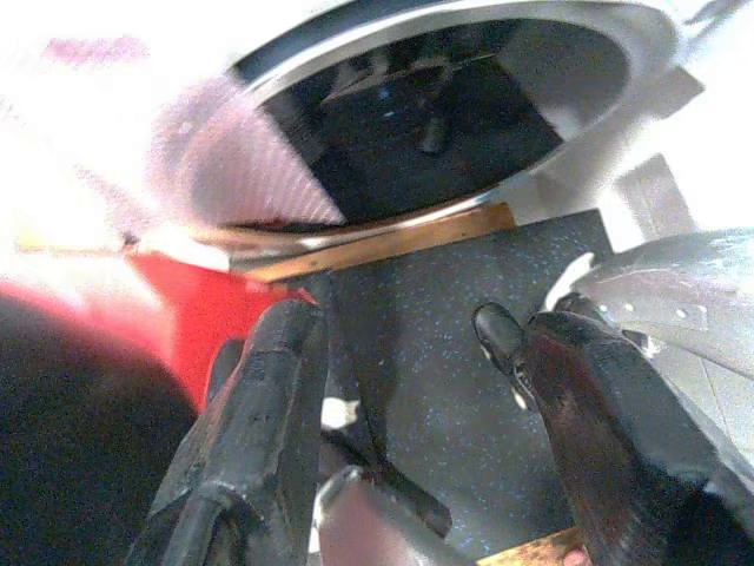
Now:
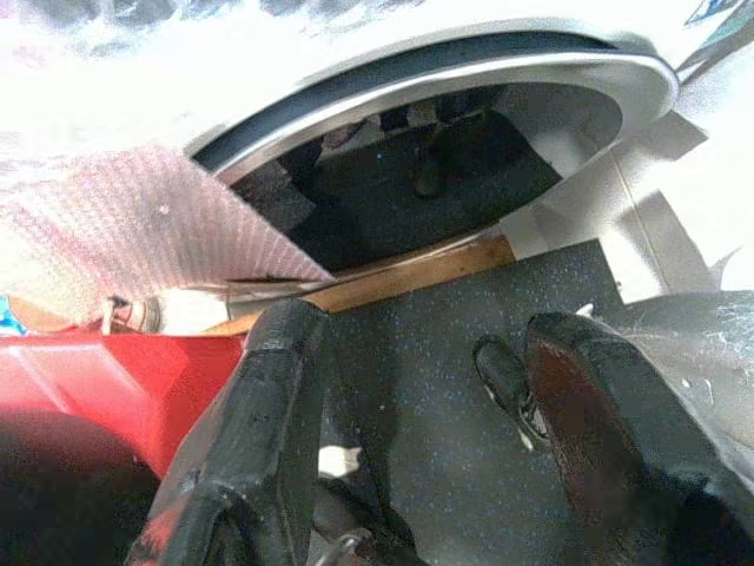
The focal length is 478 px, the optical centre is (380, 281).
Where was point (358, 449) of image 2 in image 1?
[357, 402]
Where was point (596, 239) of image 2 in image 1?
[596, 209]
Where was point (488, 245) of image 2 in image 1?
[490, 212]
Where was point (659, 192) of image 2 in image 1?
[660, 156]
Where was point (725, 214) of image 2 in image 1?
[723, 175]
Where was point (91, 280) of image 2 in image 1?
[108, 210]
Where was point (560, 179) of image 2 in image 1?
[562, 142]
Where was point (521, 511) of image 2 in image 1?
[511, 466]
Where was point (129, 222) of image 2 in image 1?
[150, 142]
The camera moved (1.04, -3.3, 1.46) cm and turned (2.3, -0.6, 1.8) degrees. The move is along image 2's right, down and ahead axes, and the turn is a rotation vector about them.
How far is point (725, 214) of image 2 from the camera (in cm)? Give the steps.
In image 1: (723, 175)
Lens distortion: small
Without the rotation = (723, 175) rotated by (-2.3, 0.6, -1.8) degrees = (724, 183)
Shift in y = 183 - 214 = -31 px
Pixels from centre = 183 - 281 = -98 px
Depth = (focal length * move down - pixels from centre * move ahead) / shift = (478 * (-3.3) - (-98) * 1.46) / (-31) = (-1577.4 - (-143.08)) / (-31) = -1434.32 / (-31) = 46.3 cm
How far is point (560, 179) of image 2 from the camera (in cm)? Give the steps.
In image 1: (562, 142)
Lens distortion: small
Without the rotation = (562, 142) rotated by (-2.3, 0.6, -1.8) degrees = (562, 156)
Shift in y = 156 - 179 = -23 px
Pixels from centre = 156 - 281 = -125 px
Depth = (focal length * move down - pixels from centre * move ahead) / shift = (478 * (-3.3) - (-125) * 1.46) / (-23) = (-1577.4 - (-182.5)) / (-23) = -1394.9 / (-23) = 60.6 cm
